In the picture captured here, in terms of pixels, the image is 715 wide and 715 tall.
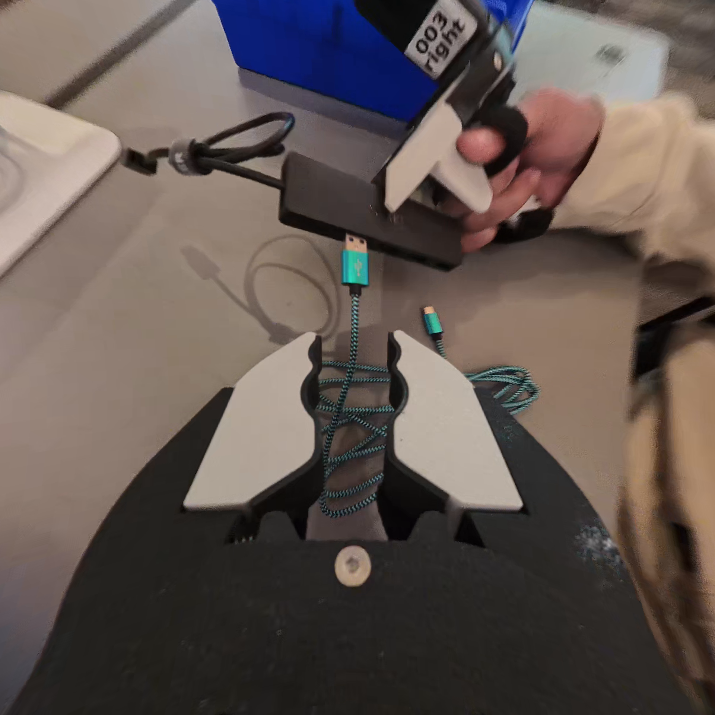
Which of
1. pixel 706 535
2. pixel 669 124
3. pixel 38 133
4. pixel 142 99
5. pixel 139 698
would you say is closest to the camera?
pixel 139 698

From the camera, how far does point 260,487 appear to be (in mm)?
65

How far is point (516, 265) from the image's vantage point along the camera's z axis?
0.263m

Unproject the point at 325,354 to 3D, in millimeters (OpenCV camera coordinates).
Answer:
(-24, -2, 227)

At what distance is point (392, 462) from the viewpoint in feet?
0.233

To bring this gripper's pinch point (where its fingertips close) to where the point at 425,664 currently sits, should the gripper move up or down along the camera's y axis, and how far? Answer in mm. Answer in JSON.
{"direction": "down", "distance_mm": 50}

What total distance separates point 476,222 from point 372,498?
0.206 meters

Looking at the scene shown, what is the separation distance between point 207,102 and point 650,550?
24.63 inches

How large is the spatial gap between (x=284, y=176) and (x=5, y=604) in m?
0.278

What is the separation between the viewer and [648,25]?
181.3cm

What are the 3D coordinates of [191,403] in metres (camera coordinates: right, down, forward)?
(-0.116, 0.033, 0.211)

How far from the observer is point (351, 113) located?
0.323 meters

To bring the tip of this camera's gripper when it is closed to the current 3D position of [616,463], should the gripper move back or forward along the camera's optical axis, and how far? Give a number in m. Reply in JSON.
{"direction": "forward", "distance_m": 0.063}

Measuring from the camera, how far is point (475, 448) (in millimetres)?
74

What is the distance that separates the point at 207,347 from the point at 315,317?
8.4 centimetres

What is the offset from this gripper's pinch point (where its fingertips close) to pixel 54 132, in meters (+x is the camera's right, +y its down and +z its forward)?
(-0.290, -0.206, 0.145)

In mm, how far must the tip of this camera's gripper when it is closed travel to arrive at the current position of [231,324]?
133

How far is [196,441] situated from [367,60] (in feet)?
1.210

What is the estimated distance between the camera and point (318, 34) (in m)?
0.279

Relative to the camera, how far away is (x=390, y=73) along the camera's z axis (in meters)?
0.285

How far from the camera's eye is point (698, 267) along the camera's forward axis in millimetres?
263

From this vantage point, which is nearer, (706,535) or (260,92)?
(706,535)

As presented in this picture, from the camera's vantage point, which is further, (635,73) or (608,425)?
(635,73)

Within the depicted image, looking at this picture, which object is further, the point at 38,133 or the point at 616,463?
the point at 38,133

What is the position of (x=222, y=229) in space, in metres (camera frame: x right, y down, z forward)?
(-0.118, -0.113, 0.263)

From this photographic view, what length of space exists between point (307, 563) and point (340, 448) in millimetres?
157

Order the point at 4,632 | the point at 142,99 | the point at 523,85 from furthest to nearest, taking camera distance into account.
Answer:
the point at 523,85 > the point at 142,99 > the point at 4,632
